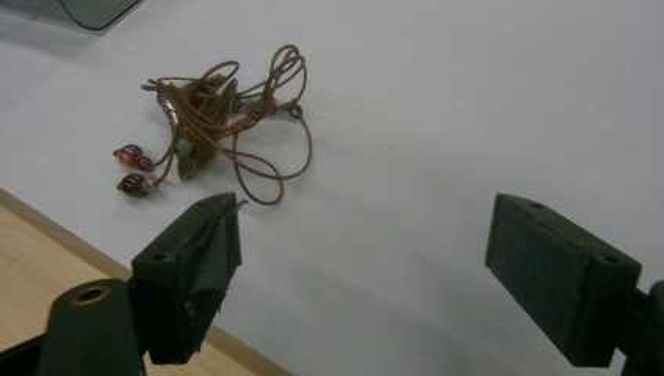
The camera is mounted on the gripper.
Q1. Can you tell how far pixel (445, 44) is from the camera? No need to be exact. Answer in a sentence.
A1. The estimated depth of pixel (445, 44) from the camera is 7 inches.

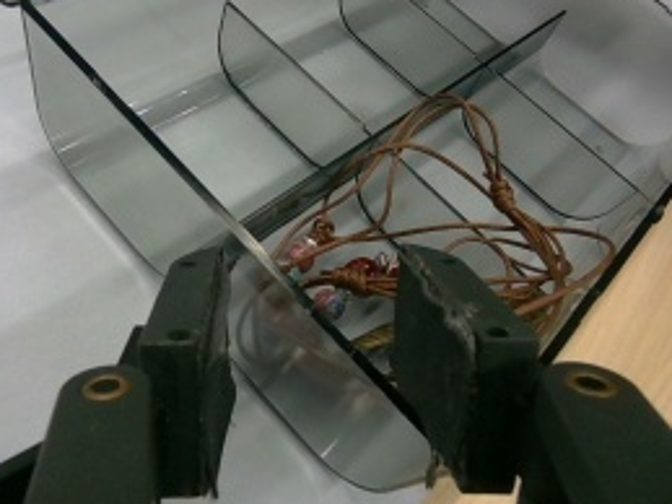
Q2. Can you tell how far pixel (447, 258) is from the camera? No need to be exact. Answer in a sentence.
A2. The estimated depth of pixel (447, 258) from the camera is 3 inches.

